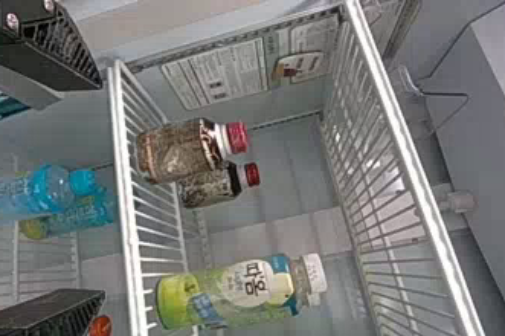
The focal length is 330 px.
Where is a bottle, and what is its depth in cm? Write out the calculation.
Location: (255, 292)
Endpoints: (157, 311), (325, 278)
Size in the image = √((325 − 157)² + (311 − 278)²) = 171 px
Actual size ≈ 17.7 cm
Distance from the camera = focal length × actual size ÷ size in the image = 330 × 17.7 ÷ 171 = 34.2 cm
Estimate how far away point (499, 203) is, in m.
0.492
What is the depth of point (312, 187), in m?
0.657
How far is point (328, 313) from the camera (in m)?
0.597
